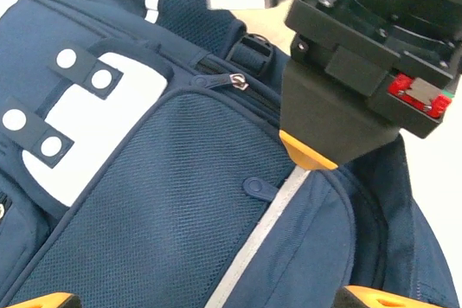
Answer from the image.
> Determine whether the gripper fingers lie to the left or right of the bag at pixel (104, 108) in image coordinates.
right
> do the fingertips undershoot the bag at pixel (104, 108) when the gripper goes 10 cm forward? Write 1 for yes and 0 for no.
1
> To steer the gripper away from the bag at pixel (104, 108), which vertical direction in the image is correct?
down
